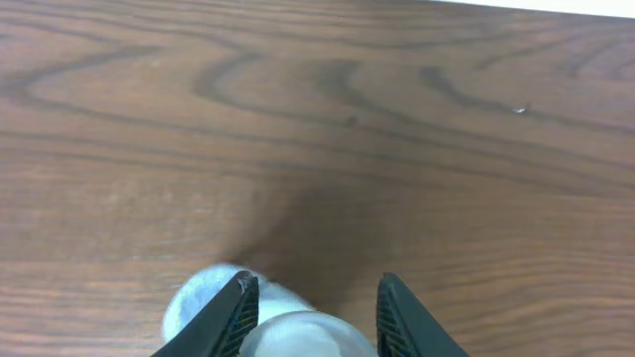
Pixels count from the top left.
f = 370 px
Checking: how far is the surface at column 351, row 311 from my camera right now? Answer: 234 millimeters
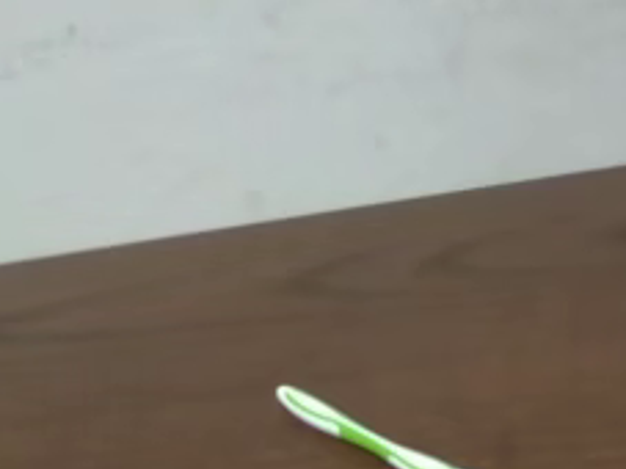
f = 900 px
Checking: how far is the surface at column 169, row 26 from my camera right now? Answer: 575 millimeters
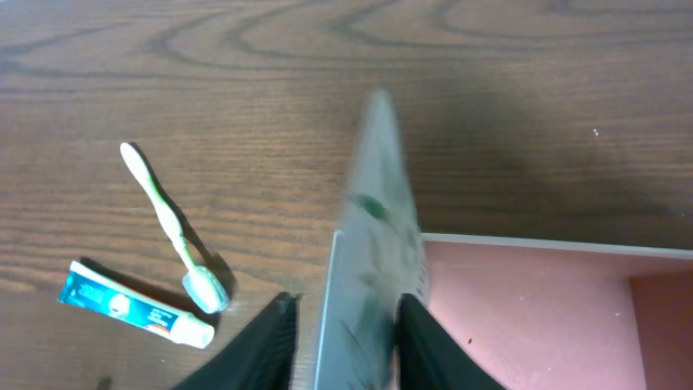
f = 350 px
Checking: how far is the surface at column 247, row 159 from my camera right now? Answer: 309 millimeters
